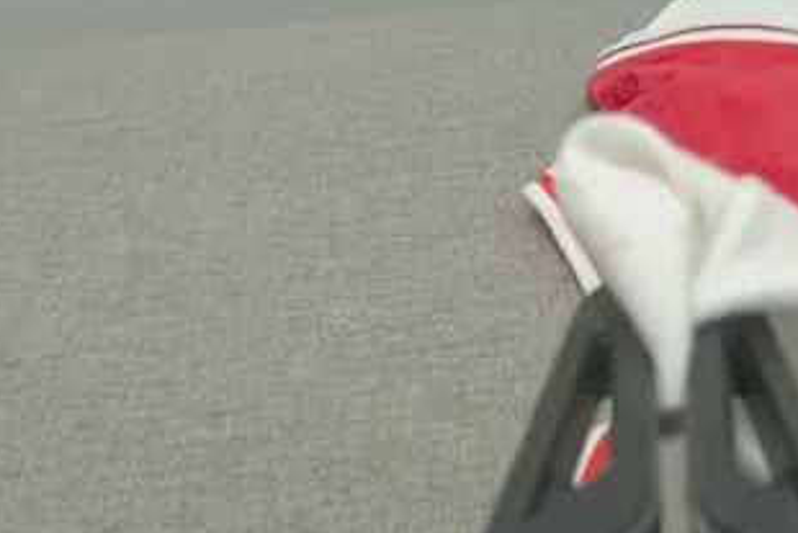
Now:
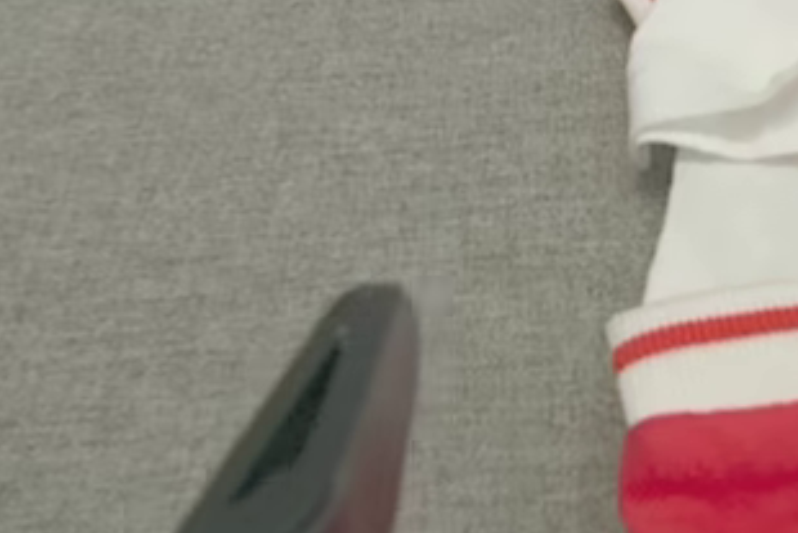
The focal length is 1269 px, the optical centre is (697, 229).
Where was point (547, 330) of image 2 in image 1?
[488, 445]
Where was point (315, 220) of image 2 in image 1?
[320, 379]
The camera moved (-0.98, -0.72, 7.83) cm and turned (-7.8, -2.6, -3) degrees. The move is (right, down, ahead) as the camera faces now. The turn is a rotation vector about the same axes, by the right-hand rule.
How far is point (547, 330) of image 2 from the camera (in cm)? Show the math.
Match in image 1: (488, 445)
Lens distortion: small
With the camera's turn undone = (488, 445) rotated by (7.8, 2.6, 3) degrees = (543, 260)
Disparity in y = 260 - 330 = -70 px
Pixels from centre = 260 - 229 = 31 px
Depth = (focal length × move down - pixels from centre × move ahead) / disparity = (1269 × (-0.72) - 31 × 7.83) / (-70) = (-913.68 - 242.73) / (-70) = -1156.41 / (-70) = 16.5 cm
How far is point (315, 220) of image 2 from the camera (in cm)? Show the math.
Match in image 1: (320, 379)
Lens distortion: small
With the camera's turn undone = (320, 379) rotated by (7.8, 2.6, 3) degrees = (381, 187)
Disparity in x = 381 - 315 = 66 px
Pixels from centre = 381 - 697 = -316 px
Depth = (focal length × move right - pixels from centre × move ahead) / disparity = (1269 × (-0.98) - (-316) × 7.83) / 66 = (-1243.62 - (-2474.28)) / 66 = 1230.66 / 66 = 18.6 cm
